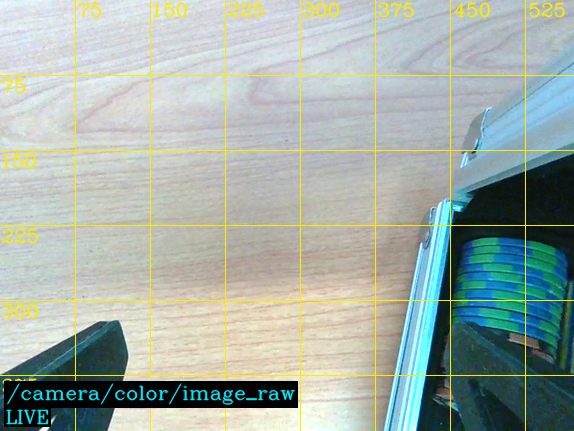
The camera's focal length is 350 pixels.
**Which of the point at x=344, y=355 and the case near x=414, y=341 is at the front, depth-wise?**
the case near x=414, y=341

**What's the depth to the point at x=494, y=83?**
195mm

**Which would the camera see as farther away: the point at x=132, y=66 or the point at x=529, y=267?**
the point at x=132, y=66

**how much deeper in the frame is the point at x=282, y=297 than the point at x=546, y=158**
91mm

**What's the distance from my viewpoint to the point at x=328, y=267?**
180mm

